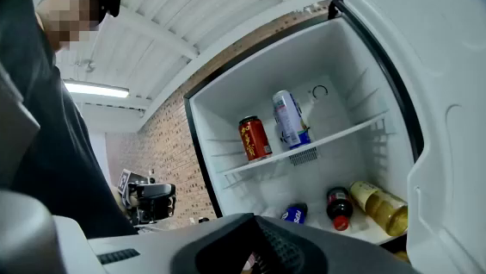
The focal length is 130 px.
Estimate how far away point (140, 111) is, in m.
2.615
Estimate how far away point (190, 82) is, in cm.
190.3
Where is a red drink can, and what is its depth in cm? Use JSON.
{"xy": [254, 137], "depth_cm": 36.4}
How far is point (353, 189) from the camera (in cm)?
33.6
